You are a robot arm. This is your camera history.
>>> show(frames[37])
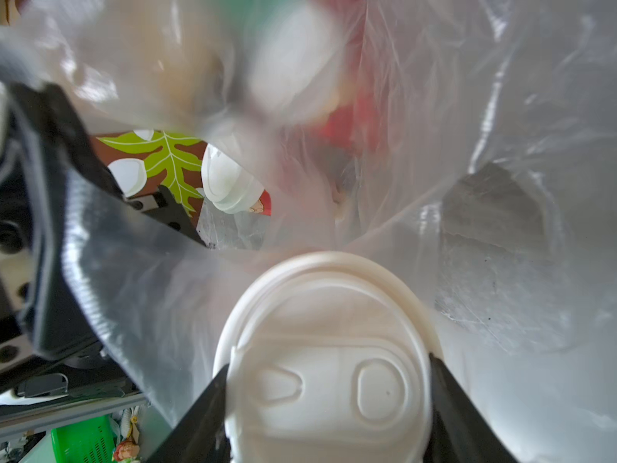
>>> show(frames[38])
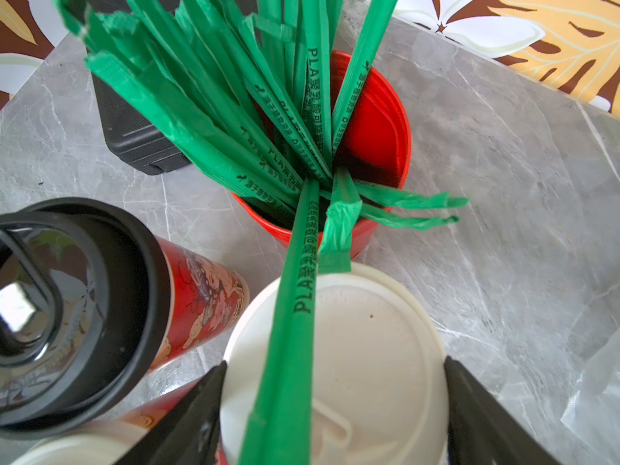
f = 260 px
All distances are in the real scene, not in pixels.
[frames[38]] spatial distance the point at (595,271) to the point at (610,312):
3.9 cm
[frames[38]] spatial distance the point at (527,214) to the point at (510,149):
7.3 cm
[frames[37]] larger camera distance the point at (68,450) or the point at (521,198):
the point at (68,450)
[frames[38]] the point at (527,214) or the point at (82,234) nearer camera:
the point at (82,234)
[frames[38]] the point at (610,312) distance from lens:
24.4 cm
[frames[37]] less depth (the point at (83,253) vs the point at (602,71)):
the point at (83,253)
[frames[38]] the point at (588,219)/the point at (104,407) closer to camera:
the point at (104,407)
